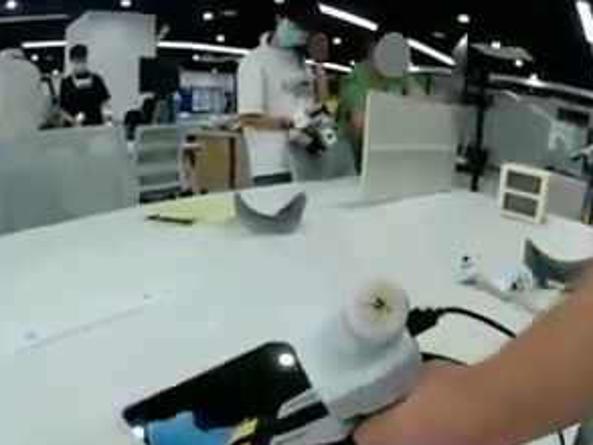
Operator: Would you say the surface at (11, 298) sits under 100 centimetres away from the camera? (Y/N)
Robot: Y.
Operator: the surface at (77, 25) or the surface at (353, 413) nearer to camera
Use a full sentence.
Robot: Measured from the camera, the closer of the surface at (77, 25) and the surface at (353, 413) is the surface at (353, 413).
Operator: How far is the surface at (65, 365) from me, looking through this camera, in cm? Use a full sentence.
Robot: Looking through the camera, the surface at (65, 365) is about 44.5 centimetres away.
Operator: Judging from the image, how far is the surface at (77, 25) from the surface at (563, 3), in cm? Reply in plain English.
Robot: Straight-line distance, the surface at (77, 25) to the surface at (563, 3): 601.9 centimetres.
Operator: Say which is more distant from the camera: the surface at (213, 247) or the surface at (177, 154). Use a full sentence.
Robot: Comparing how far the surface at (213, 247) and the surface at (177, 154) are from the camera, the farther is the surface at (177, 154).
